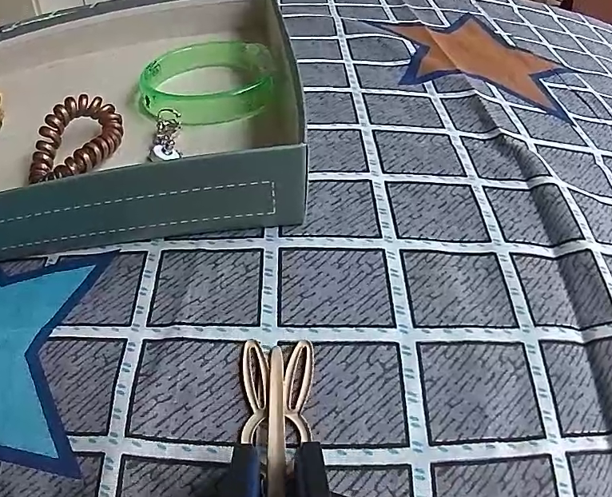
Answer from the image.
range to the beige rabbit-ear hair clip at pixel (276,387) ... 5.4 in.
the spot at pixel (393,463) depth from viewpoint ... 4.8 in.
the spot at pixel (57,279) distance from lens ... 6.6 in.
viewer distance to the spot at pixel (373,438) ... 5.0 in.
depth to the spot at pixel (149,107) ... 9.3 in.
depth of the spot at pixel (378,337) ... 5.9 in.
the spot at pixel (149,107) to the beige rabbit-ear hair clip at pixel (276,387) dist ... 6.6 in.
